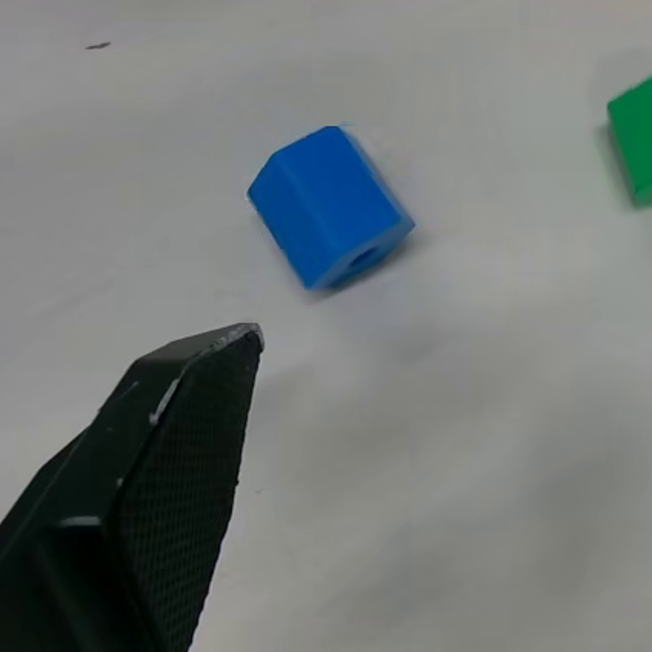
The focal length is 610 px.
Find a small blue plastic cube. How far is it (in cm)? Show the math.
Pixel: (334, 217)
Edge pixels: (289, 144), (368, 268)
Span in pixels = sqrt((368 - 289)^2 + (268 - 144)^2) = 147 px
Actual span ≈ 3.6 cm
Distance = focal length * actual span / span in pixels = 610 * 3.6 / 147 = 14.9 cm
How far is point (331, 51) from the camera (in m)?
0.176
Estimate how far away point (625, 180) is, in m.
0.185
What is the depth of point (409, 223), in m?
0.147
